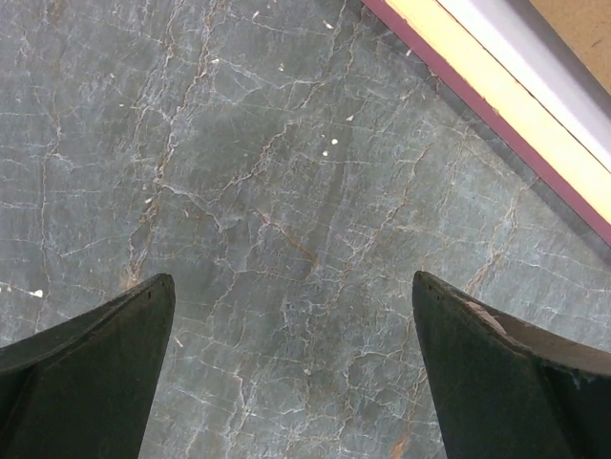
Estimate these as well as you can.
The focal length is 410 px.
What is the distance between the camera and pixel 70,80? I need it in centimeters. 21.2 cm.
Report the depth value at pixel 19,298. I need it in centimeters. 22.8 cm.
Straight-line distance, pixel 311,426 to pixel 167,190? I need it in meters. 0.149 m.
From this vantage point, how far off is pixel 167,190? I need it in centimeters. 21.5 cm.
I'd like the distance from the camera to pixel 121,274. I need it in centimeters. 22.2 cm.
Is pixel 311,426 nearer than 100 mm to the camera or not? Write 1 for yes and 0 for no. 0
